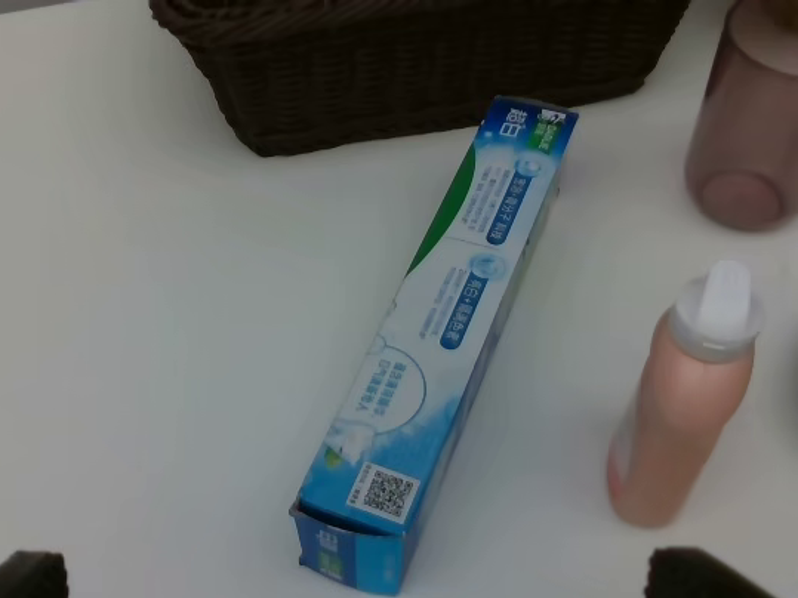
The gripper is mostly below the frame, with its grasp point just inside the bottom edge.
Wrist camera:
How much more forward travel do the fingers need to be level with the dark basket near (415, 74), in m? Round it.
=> About 0.38 m, forward only.
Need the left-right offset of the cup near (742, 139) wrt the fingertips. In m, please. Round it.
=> Looks like 0.18 m to the right.
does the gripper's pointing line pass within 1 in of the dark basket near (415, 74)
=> No.
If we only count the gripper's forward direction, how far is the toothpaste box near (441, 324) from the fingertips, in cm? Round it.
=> 23 cm forward.
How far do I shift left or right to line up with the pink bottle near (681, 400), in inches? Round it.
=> 4 in to the right.
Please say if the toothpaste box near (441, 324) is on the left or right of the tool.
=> Right!
